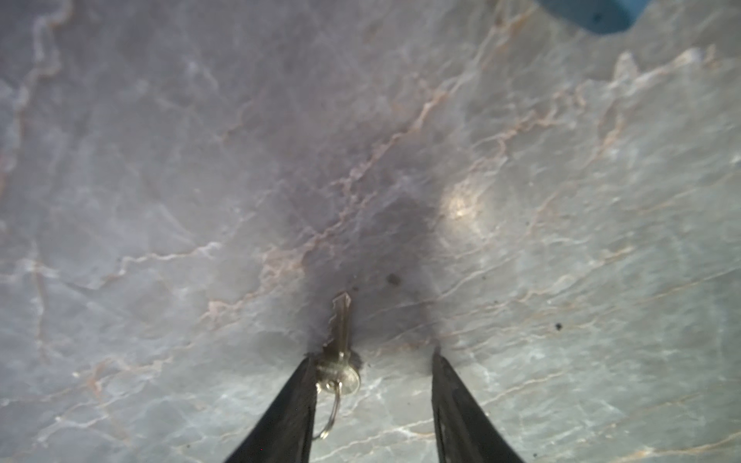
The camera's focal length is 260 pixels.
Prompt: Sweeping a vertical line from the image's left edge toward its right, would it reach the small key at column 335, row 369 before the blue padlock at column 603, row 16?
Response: yes

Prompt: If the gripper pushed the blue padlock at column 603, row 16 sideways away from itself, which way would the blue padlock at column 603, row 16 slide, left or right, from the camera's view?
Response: right

